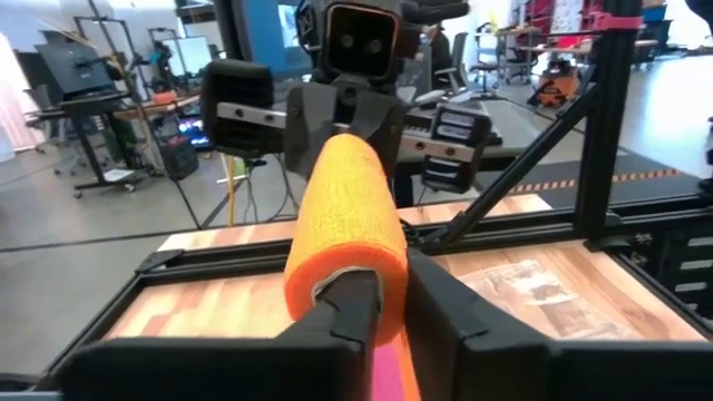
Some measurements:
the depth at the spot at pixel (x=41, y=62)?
129.0 inches
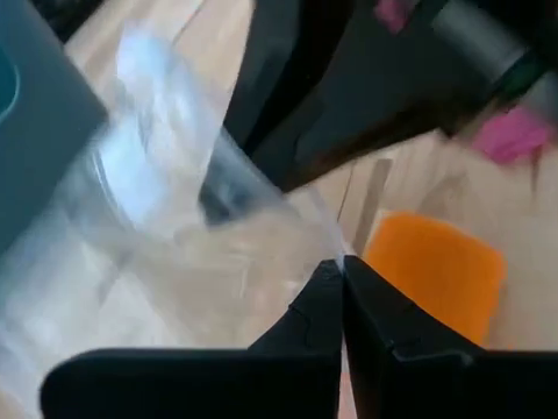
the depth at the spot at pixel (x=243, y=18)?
12.8 inches
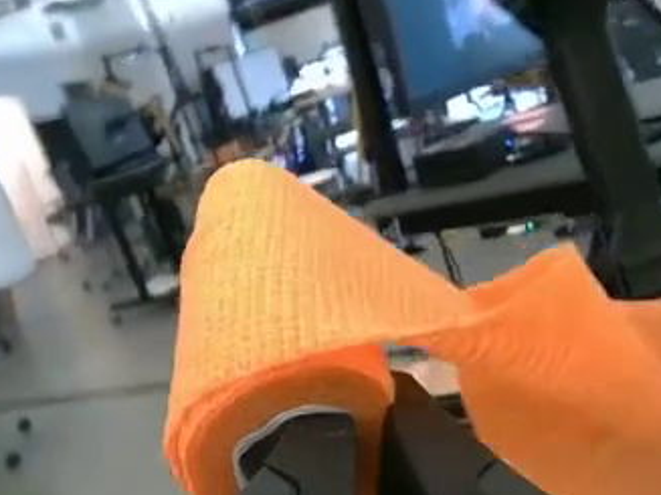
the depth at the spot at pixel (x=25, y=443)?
121.9 inches
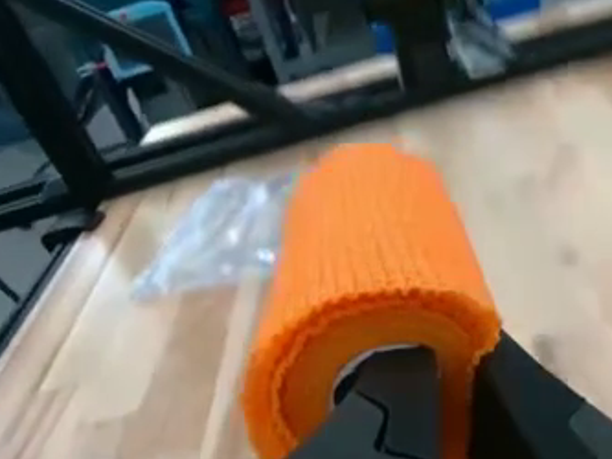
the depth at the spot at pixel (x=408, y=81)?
22.0 inches
